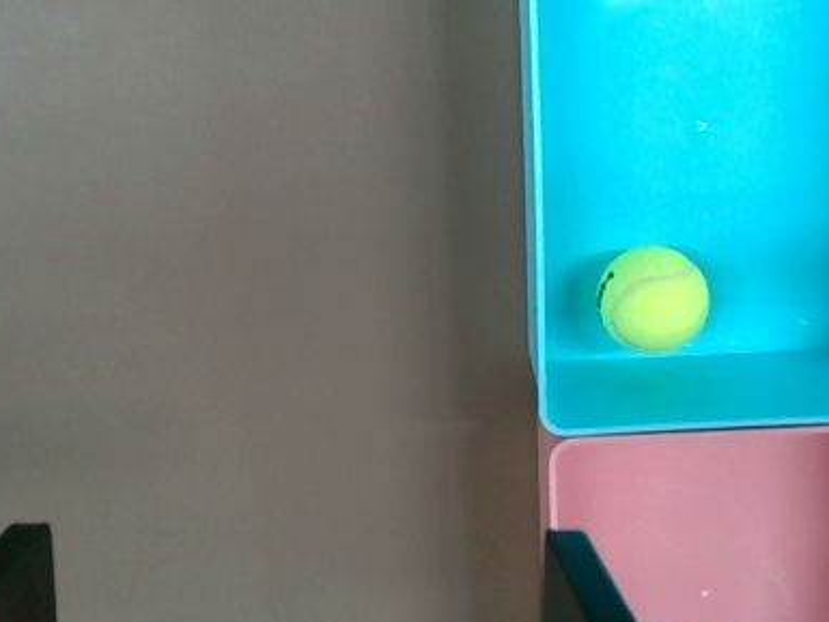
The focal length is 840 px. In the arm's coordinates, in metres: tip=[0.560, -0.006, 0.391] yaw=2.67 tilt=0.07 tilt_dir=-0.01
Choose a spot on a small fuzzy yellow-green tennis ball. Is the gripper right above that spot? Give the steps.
Small fuzzy yellow-green tennis ball: pixel (653, 293)
Where the gripper would land: (374, 249)
Gap right in the image ≈ 0.164 m
Gap up in the image ≈ -0.017 m
Image right, in the arm's axes = (cos(yaw), sin(yaw)) = (cos(2.67), sin(2.67)) = (-0.891, 0.454)
Image up, in the arm's axes = (-sin(yaw), cos(yaw)) = (-0.454, -0.891)
Move = gap right × image right + gap up × image up = 0.164 × (-0.891, 0.454) + (-0.017) × (-0.454, -0.891) = (-0.138, 0.090) m
Goal = tip + move = (0.560, -0.006) + (-0.138, 0.090) = (0.422, 0.084) m
Length of the move = √((-0.138)² + 0.090²) = 0.165 m
Lined up (within 0.02 m)? 0.165 ≥ 0.02, so no
